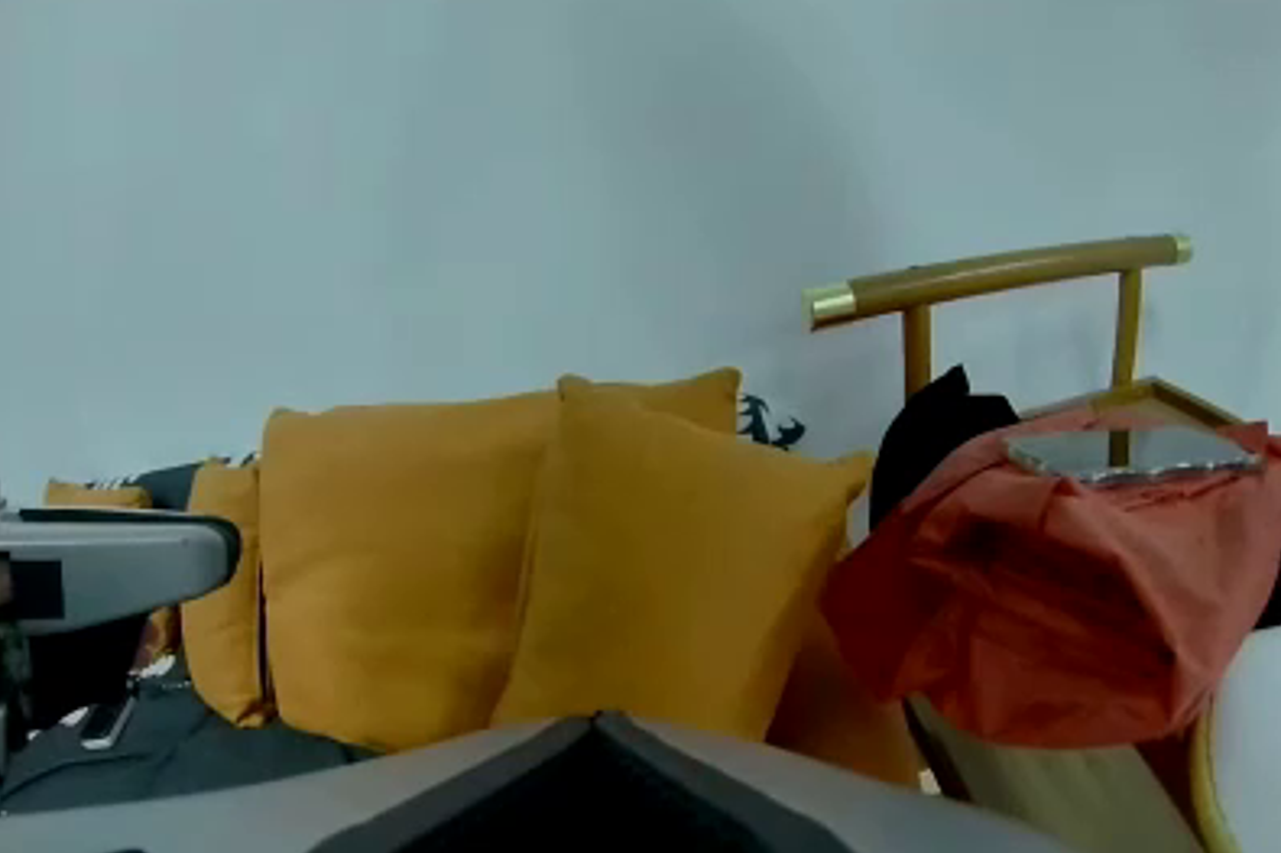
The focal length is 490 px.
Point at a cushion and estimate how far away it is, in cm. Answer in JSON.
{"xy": [682, 549], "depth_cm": 24.6}
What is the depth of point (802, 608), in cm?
24.0
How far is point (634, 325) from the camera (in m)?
0.445
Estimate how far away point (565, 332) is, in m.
0.461
